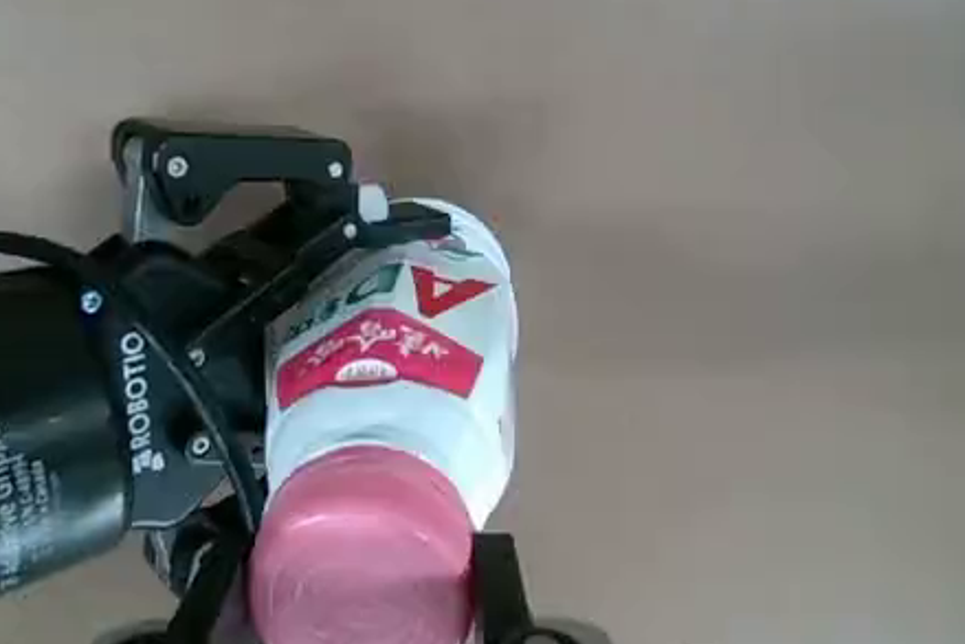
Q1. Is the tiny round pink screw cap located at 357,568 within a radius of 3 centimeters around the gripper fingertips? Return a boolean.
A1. true

